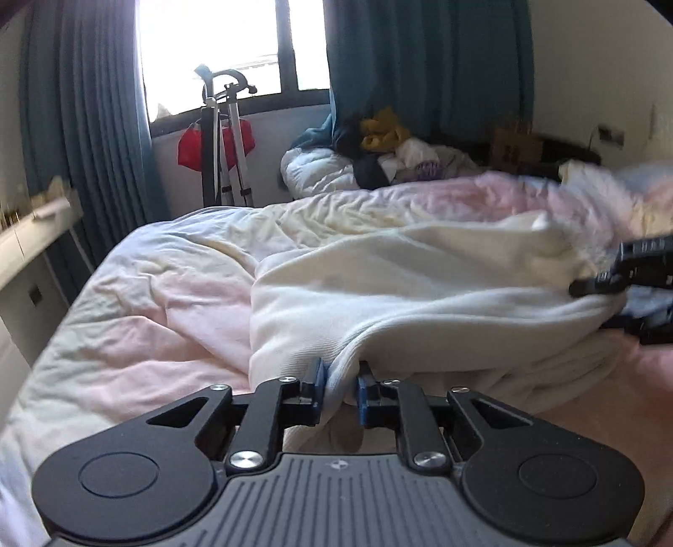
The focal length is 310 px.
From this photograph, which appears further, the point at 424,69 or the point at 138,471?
the point at 424,69

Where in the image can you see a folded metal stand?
(222, 139)

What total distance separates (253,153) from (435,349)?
5.138 feet

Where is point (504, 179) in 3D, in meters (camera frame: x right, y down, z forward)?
(0.400, -0.276, 0.651)

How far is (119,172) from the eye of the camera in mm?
1230

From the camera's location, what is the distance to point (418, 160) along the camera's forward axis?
110.9cm

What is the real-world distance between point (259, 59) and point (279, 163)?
66.8 centimetres

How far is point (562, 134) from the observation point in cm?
140.0

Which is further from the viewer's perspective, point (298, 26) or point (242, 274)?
point (298, 26)

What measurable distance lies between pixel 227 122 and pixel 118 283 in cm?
105.0

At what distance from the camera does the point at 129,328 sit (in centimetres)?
32.2

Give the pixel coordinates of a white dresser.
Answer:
[30, 235]

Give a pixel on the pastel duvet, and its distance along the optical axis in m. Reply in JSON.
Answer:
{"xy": [138, 304], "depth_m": 0.358}

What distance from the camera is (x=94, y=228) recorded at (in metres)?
1.32

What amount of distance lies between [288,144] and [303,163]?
0.38 metres

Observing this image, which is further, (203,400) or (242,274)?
(242,274)

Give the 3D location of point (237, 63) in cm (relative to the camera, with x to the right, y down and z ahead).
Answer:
(-56.3, -127.0, 132.0)

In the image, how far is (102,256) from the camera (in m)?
1.39

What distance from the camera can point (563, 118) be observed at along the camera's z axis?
134.1 centimetres

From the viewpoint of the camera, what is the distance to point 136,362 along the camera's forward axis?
286 mm
